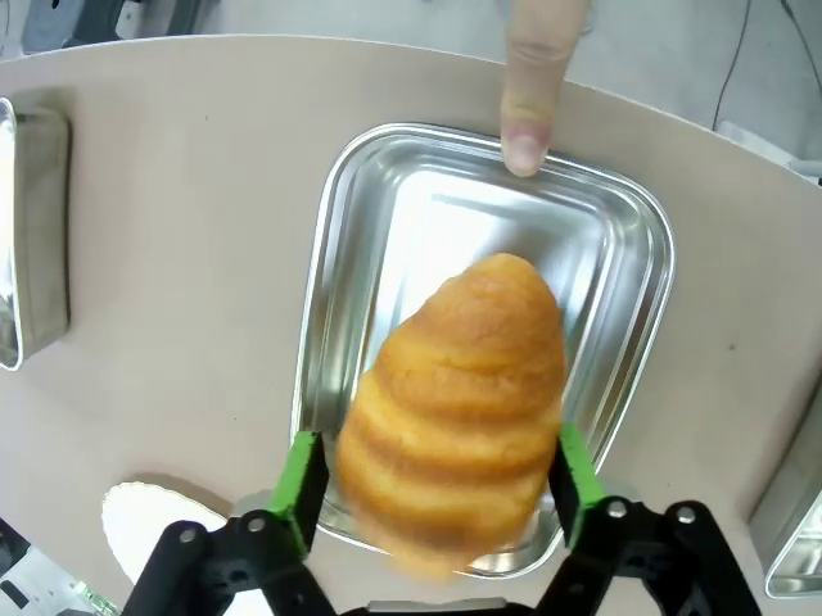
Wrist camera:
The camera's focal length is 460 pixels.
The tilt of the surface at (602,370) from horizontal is 85 degrees.
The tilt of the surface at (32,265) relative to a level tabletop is 82 degrees.
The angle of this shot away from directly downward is 19 degrees.
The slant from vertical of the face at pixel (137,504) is 81 degrees.
